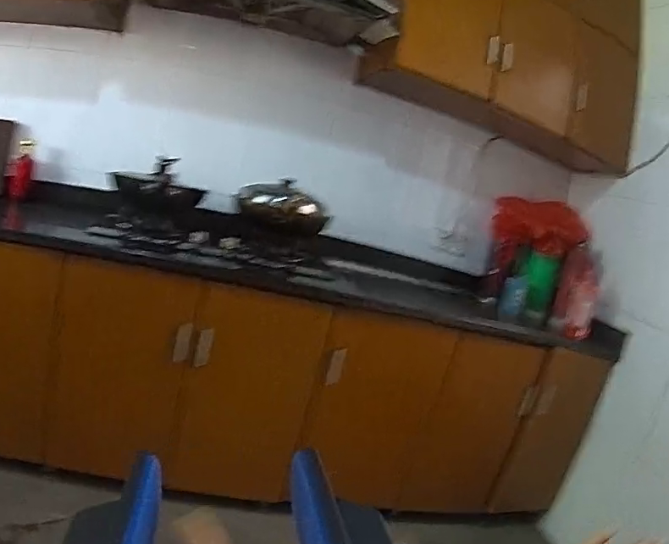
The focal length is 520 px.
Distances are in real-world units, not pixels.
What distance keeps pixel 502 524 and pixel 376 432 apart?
830mm

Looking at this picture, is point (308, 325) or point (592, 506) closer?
point (308, 325)

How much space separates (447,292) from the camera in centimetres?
202.9

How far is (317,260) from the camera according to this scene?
190.3 cm

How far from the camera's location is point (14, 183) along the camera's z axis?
62.70 inches

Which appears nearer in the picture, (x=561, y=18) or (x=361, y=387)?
(x=361, y=387)

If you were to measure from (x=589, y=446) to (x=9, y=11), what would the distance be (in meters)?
2.719

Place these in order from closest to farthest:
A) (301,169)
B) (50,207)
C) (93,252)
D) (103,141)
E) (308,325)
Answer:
(93,252), (308,325), (50,207), (103,141), (301,169)

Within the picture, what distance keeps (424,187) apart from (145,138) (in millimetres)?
1113

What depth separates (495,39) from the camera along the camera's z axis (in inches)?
66.34

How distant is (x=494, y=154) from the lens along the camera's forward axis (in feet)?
7.171

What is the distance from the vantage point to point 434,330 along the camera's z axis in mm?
1573

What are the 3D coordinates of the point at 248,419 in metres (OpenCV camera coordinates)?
(-0.247, 0.433, 1.469)

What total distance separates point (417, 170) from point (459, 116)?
292mm

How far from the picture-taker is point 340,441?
5.136 ft

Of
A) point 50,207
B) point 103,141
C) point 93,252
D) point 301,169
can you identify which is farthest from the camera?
point 301,169

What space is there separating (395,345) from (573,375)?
0.764 meters

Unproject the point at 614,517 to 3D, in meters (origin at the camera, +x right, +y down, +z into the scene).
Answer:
(1.097, 0.841, 1.585)

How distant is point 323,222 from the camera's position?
65.38 inches

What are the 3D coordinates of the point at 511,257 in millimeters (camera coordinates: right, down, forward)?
(748, -77, 2113)

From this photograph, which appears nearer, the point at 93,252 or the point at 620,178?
the point at 93,252

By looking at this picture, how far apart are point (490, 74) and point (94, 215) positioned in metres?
1.469

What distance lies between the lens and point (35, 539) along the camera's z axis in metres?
1.080
